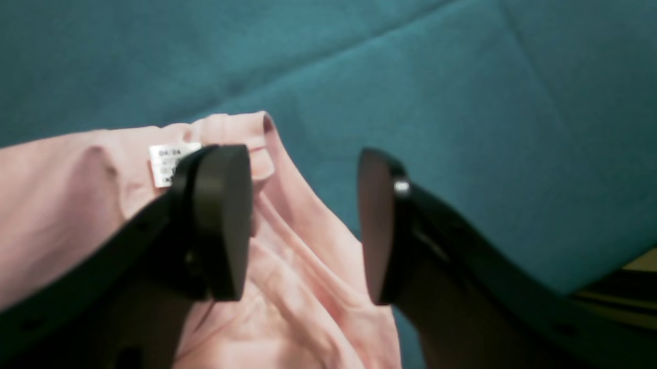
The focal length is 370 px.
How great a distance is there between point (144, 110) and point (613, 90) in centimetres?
26.4

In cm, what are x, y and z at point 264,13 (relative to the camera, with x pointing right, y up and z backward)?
(-3.7, 9.6, -20.5)

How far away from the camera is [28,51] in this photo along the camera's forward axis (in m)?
0.18

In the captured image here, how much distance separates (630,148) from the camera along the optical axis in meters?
0.22

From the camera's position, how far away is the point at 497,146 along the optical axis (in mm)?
208

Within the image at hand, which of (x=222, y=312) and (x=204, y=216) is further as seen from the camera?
(x=222, y=312)

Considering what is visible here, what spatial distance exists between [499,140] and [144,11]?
209mm

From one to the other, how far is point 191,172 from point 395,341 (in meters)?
0.12

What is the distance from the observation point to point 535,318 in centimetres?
5.7

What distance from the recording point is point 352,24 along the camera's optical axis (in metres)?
0.21

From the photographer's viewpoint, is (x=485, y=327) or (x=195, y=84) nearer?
(x=485, y=327)

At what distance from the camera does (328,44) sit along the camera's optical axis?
207 mm

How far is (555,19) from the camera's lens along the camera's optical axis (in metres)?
0.23

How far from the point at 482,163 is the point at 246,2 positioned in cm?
15.9

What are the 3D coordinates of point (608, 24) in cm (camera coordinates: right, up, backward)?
(16.5, 9.5, -23.0)

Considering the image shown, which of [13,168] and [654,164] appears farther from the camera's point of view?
[654,164]

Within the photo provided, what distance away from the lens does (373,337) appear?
163 mm

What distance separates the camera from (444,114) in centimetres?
20.8

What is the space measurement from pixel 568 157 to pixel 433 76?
0.09 metres

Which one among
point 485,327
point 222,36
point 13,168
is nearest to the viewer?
point 485,327

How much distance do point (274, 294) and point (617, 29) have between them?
251 millimetres

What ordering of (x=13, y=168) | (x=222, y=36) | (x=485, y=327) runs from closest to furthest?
(x=485, y=327)
(x=13, y=168)
(x=222, y=36)

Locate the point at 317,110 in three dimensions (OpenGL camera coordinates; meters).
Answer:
(-0.007, 0.040, -0.199)
